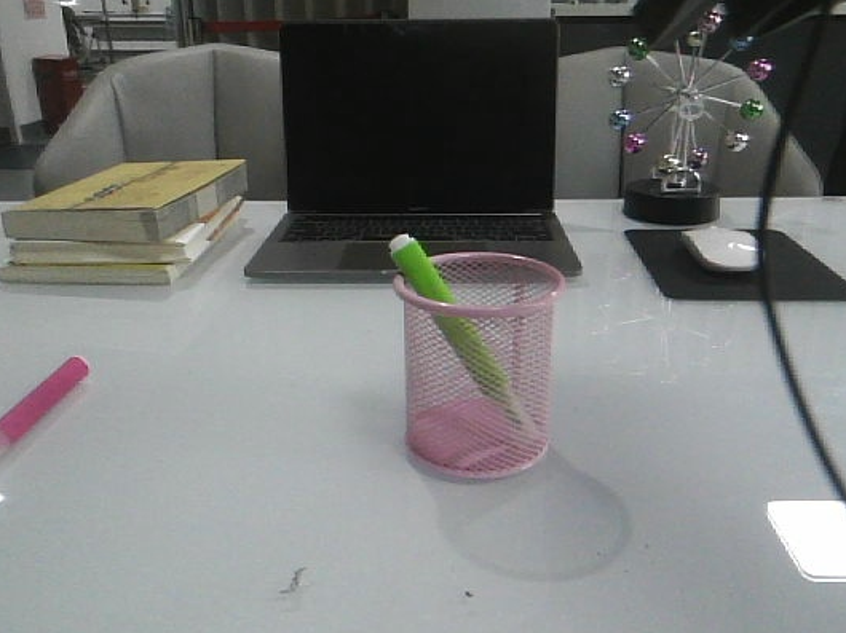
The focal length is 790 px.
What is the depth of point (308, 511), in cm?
39.2
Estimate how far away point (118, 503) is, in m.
0.398
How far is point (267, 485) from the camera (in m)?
0.412
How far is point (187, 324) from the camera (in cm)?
60.9
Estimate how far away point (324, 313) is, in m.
0.629
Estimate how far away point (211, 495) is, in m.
0.405
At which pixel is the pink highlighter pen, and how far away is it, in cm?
(34, 405), 46.2 cm
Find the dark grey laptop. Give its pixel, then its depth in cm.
(403, 139), 87.1 cm
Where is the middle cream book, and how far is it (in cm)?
(181, 244), 69.7 cm
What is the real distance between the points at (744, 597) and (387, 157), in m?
0.660
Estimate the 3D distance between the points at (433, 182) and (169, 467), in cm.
53.8
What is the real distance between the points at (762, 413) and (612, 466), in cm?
11.8
